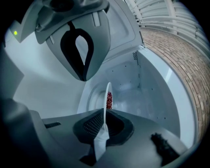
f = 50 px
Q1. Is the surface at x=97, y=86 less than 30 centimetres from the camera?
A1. Yep.

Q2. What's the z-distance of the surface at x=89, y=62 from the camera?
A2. Approx. 6.7 centimetres.

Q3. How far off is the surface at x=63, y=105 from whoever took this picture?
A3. Approx. 10.0 centimetres.

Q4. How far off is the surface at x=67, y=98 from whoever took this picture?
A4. Approx. 11.6 centimetres.

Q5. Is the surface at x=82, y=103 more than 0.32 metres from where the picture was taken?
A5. Nope.

